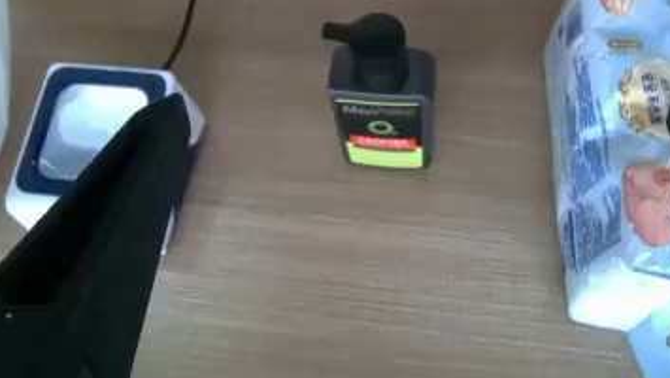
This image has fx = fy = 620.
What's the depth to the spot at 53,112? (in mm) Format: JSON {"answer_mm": 421}
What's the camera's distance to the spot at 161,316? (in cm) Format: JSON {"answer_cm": 42.2}
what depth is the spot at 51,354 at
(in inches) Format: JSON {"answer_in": 2.8}
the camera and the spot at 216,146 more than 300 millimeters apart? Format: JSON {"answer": true}
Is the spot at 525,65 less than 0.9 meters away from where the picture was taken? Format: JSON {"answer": true}
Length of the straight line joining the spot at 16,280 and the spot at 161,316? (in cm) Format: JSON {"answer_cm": 35.8}
